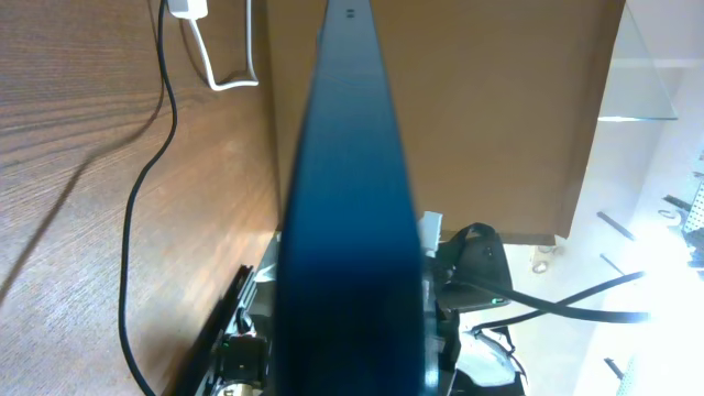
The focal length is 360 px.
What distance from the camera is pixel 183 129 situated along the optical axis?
0.449 metres

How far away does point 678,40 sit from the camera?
2169 mm

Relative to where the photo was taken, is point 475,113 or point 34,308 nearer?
point 34,308

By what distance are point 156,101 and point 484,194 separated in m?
0.788

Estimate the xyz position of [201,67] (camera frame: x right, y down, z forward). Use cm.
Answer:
(-21.1, -18.4, 49.8)

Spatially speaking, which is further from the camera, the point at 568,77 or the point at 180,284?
the point at 568,77

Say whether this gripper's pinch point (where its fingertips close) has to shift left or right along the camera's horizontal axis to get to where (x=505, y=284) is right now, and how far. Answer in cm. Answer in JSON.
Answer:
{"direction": "right", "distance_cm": 12.2}

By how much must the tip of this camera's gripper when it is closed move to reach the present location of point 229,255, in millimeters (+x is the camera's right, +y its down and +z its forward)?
(-213, 65, 523)

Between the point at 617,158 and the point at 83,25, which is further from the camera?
the point at 617,158

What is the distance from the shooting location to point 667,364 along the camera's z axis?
2474mm

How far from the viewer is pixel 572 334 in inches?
117.09

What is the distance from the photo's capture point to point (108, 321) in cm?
31.9

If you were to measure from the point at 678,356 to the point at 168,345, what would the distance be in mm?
3290

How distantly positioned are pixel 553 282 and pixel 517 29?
263.9 centimetres

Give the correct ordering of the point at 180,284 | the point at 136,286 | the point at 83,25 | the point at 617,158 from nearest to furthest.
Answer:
the point at 83,25
the point at 136,286
the point at 180,284
the point at 617,158

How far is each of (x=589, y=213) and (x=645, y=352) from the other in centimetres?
109.5

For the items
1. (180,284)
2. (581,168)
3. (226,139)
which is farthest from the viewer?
(581,168)

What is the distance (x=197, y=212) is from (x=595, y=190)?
112.44 inches

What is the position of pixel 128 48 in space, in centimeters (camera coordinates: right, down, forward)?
(-21.7, -14.5, 34.2)

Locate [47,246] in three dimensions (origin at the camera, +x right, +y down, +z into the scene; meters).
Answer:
(-0.221, 0.035, 0.257)

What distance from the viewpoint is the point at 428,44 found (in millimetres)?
811

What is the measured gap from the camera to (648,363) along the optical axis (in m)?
2.568

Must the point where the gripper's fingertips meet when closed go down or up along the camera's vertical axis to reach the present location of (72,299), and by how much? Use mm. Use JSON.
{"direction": "down", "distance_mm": 46}

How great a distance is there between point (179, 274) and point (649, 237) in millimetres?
3048

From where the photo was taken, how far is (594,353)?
290.7 cm

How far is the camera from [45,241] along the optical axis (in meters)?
0.255

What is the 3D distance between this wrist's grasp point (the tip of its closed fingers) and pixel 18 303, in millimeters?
265
